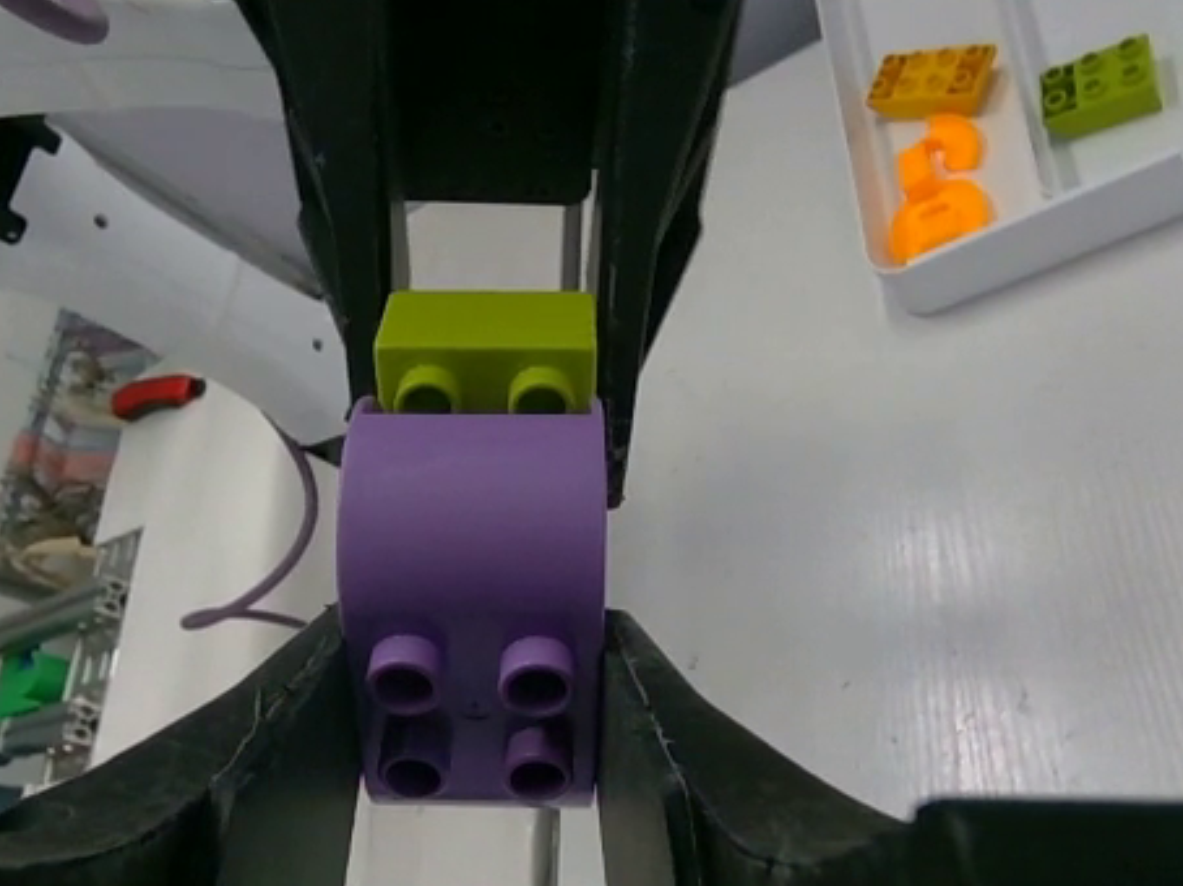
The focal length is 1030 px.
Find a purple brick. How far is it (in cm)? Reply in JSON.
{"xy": [472, 608], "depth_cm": 12.2}
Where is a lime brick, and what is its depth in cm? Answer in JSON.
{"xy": [1100, 82], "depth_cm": 47.2}
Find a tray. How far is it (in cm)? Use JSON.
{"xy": [994, 9], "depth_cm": 55.7}
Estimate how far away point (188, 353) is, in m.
0.50
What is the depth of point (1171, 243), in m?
0.45
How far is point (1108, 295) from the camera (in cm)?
45.7
